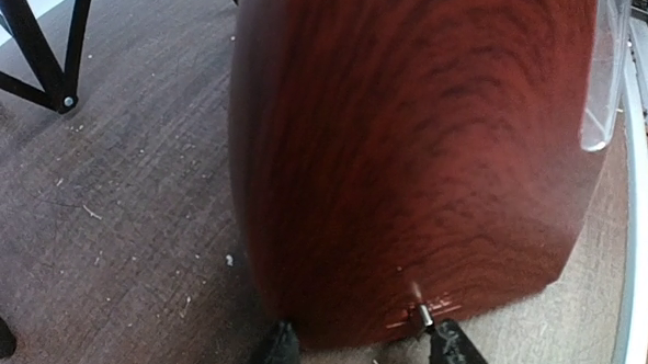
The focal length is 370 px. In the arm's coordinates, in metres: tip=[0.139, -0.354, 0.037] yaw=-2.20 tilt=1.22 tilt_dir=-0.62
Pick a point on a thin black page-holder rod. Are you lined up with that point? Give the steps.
Thin black page-holder rod: at (57, 95)
Going straight down, the gripper lands at: (366, 350)
Offset right in the picture ≈ -0.207 m
Offset up in the picture ≈ 0.130 m
Picture right, in the arm's axes = (cos(yaw), sin(yaw)) = (cos(-2.20), sin(-2.20)) = (-0.589, -0.808)
Picture up, in the arm's axes = (-sin(yaw), cos(yaw)) = (0.808, -0.589)
Move = offset right · picture right + offset up · picture up = -0.207 · (-0.589, -0.808) + 0.130 · (0.808, -0.589) = (0.227, 0.091) m
Goal = tip + move = (0.139, -0.354) + (0.227, 0.091) = (0.366, -0.263) m
Distance to move = √(0.227² + 0.091²) = 0.245 m
Lined up (within 0.02 m)? 0.245 ≥ 0.02, so no
